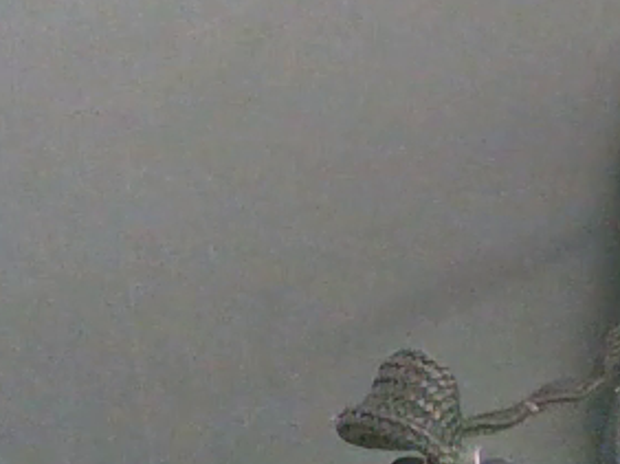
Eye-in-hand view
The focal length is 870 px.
estimated depth of the spot at column 361, row 146:
421 mm.
distance the spot at column 361, row 146 to the spot at column 220, row 271:
91 mm.
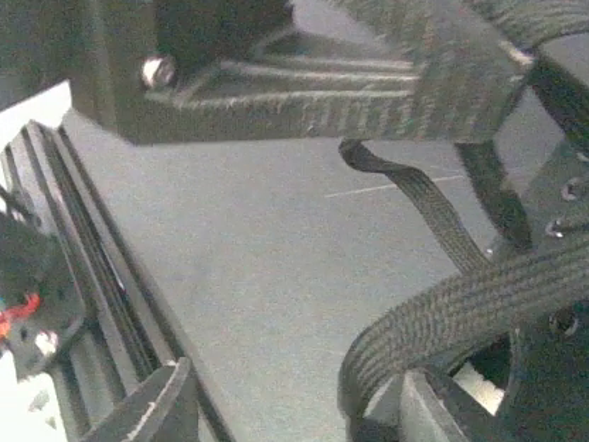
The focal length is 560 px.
estimated depth of the spot at column 183, row 10:
99 mm.
distance the spot at column 183, row 10 to the spot at column 36, row 353:
340 mm.
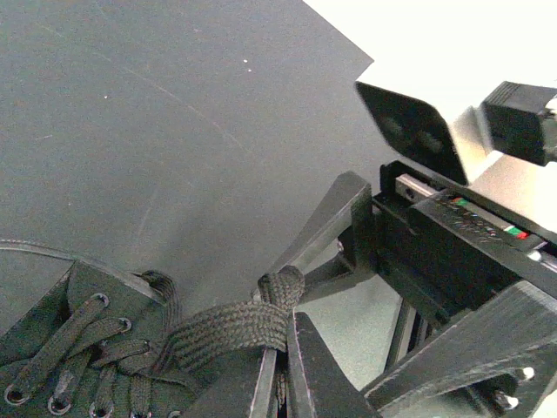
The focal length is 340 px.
estimated depth of the spot at column 119, row 53:
303 mm.
distance the spot at column 142, row 164 to the spot at column 464, row 251:
224 mm.
